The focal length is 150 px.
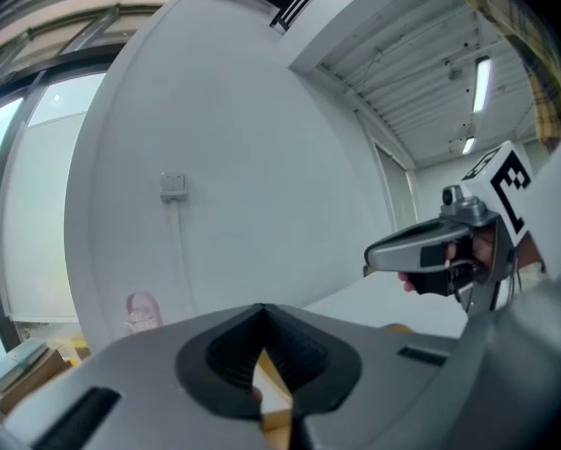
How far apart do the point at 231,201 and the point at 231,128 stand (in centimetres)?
34.5

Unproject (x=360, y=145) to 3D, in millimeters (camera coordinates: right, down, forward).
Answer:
(855, -829, 1436)

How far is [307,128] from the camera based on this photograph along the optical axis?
91.3cm

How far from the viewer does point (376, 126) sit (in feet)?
6.745

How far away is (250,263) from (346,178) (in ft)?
3.071

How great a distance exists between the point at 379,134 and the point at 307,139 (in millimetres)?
2391

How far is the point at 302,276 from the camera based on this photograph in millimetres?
675

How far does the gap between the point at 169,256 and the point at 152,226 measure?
0.361 ft

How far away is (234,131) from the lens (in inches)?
23.41

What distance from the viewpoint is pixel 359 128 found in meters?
1.576

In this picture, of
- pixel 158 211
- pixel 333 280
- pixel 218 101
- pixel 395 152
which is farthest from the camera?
pixel 395 152

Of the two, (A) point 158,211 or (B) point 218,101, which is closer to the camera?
(A) point 158,211

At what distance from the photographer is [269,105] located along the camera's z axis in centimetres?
75.2

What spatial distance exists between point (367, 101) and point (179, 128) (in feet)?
8.404

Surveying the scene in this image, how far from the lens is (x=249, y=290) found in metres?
0.521

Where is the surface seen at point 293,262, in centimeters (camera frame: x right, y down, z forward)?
(5.9, 16.5, 65.9)

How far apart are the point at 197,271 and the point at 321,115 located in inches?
53.04

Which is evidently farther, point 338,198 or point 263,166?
point 338,198

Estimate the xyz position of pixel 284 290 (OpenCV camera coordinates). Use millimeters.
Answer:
(20, 270, 605)

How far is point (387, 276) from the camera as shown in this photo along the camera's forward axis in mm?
633

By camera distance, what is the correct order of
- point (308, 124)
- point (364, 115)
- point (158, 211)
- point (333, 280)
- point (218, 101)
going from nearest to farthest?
1. point (158, 211)
2. point (218, 101)
3. point (333, 280)
4. point (308, 124)
5. point (364, 115)

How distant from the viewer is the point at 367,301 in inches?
19.00

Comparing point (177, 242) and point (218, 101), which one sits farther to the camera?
point (218, 101)
